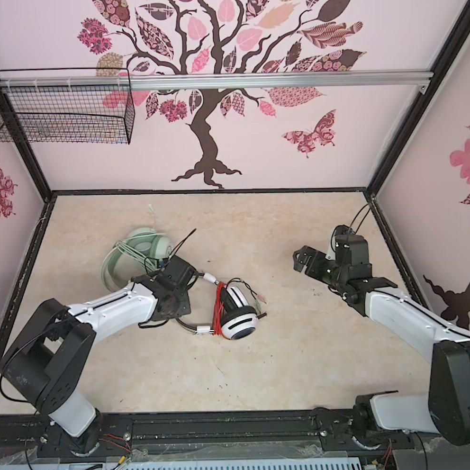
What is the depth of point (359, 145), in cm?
116.6
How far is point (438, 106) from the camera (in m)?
0.957
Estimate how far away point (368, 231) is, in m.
1.119
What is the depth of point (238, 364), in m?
0.861
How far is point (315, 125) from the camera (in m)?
1.101
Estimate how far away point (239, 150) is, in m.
1.168
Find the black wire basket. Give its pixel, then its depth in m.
(91, 114), 0.806 m
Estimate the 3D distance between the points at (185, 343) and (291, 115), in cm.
74.3
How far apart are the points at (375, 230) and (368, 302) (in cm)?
58.2
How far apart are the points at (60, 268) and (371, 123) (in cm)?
107.3
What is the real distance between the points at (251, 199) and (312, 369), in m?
0.589
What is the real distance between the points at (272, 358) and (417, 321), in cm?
42.1
